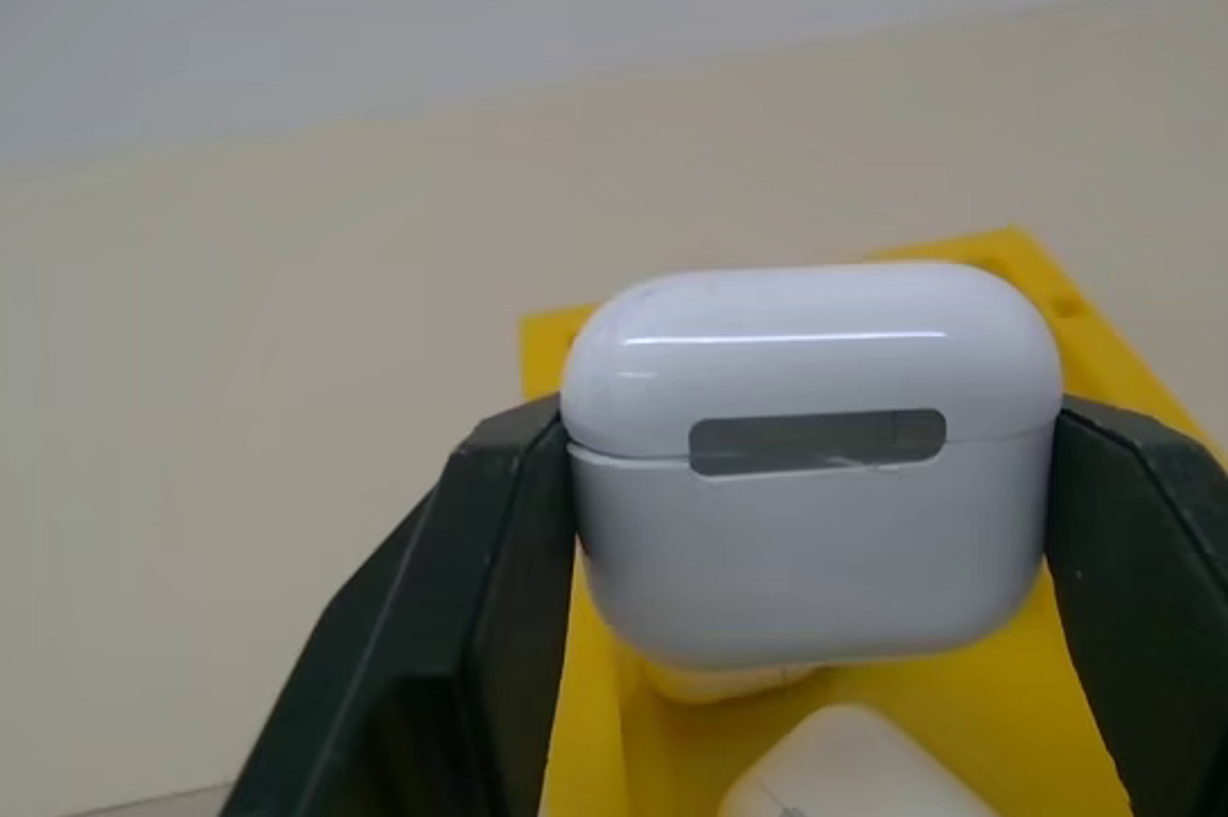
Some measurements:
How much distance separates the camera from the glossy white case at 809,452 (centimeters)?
The glossy white case at 809,452 lies at roughly 8.5 centimeters from the camera.
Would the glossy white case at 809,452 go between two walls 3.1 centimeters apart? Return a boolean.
false
